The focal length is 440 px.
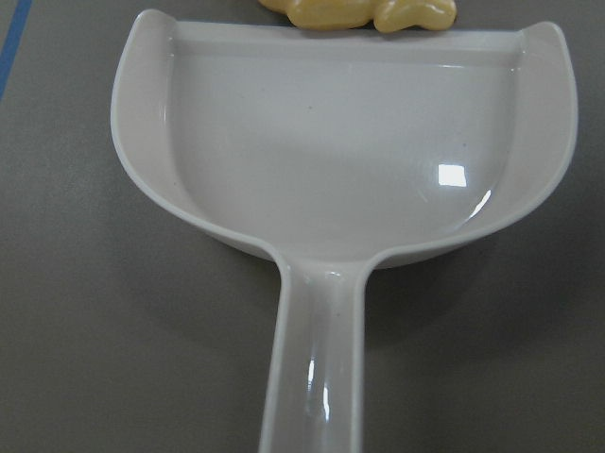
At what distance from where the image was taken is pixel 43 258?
23.9 centimetres

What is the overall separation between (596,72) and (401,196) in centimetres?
14.4

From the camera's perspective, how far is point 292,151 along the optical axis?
0.820 ft

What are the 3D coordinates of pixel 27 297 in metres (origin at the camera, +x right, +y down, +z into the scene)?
(-0.146, 0.036, 0.232)

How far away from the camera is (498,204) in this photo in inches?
8.83

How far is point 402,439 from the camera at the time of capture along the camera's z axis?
202mm

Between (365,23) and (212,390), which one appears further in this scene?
(365,23)

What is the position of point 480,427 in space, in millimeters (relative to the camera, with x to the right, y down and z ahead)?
(82, 92, 203)

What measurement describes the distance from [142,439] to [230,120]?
0.175 metres

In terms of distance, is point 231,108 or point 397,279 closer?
point 397,279

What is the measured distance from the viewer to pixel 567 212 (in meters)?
0.233

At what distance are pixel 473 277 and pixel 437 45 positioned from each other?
143 millimetres

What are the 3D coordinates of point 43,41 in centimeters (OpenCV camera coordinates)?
(-16.9, -12.3, 28.6)

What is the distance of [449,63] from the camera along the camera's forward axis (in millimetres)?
263

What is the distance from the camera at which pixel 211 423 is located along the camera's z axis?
209mm

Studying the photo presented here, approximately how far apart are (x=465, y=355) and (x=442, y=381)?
0.017 m

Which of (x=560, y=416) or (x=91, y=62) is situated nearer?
(x=560, y=416)

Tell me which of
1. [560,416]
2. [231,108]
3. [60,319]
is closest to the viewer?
[560,416]

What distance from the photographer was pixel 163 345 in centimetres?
22.1

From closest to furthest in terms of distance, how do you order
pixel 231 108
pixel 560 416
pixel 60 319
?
pixel 560 416 → pixel 60 319 → pixel 231 108

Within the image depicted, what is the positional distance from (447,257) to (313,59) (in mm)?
142

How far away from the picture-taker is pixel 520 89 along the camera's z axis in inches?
10.01

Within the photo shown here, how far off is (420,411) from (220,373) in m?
0.097
